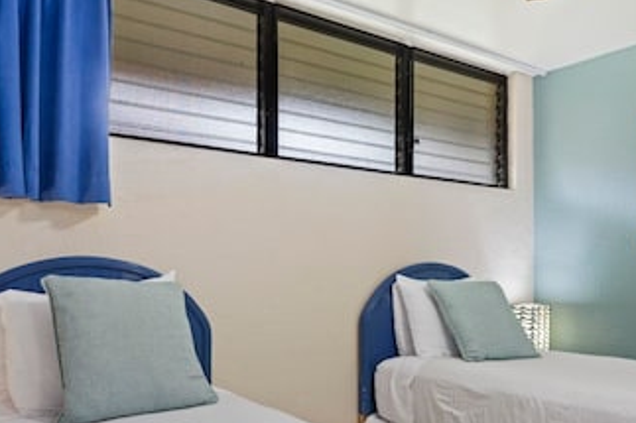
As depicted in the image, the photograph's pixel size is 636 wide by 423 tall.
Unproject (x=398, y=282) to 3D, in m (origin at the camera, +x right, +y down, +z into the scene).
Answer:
(0.41, 0.38, 2.97)

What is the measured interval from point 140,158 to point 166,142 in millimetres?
140

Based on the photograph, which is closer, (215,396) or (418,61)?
(215,396)

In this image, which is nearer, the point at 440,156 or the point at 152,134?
the point at 152,134

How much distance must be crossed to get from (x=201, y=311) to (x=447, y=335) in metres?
1.32

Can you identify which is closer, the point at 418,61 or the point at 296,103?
the point at 296,103

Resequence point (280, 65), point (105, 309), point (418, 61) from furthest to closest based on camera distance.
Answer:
point (418, 61) > point (280, 65) > point (105, 309)

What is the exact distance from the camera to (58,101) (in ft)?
6.51

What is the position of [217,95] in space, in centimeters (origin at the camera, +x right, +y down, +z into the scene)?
(-46, -52, 264)

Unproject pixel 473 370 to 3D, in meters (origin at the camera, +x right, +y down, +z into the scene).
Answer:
(0.68, 0.71, 2.50)

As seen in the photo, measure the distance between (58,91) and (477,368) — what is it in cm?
204

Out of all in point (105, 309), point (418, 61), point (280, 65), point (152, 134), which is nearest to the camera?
point (105, 309)

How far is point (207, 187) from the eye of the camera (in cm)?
240

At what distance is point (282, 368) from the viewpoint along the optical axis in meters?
2.54

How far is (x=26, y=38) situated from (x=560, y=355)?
9.25 feet

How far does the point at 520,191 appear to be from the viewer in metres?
3.84

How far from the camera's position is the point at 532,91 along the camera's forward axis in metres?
4.00

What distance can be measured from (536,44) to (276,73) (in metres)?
1.60

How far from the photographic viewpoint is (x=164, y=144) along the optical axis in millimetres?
2313

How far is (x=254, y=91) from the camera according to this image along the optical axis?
2.77m

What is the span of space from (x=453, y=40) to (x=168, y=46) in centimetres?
167

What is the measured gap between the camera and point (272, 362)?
2502 millimetres

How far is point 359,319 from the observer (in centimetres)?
286
